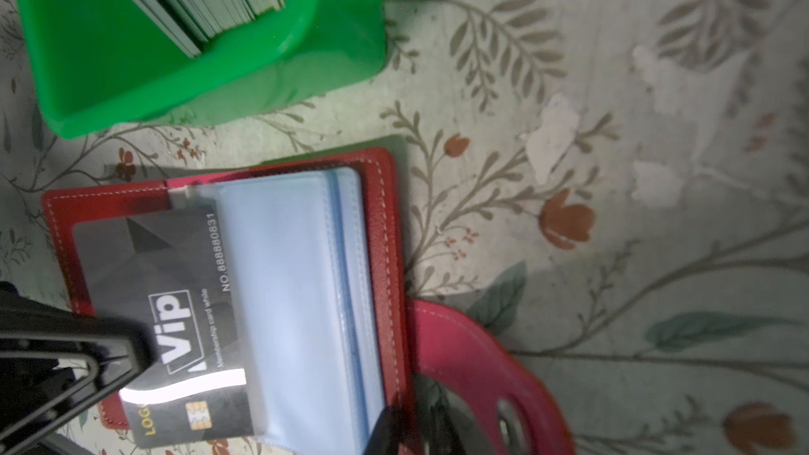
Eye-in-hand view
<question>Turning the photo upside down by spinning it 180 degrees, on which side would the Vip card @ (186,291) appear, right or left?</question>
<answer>right</answer>
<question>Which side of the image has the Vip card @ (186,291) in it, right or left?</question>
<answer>left</answer>
